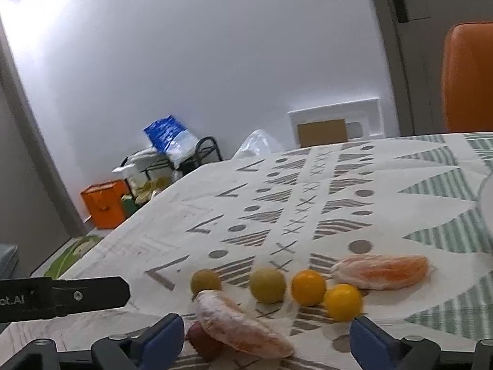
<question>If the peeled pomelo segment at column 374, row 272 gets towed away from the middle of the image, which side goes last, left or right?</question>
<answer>left</answer>
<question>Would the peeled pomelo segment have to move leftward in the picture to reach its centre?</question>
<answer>yes</answer>
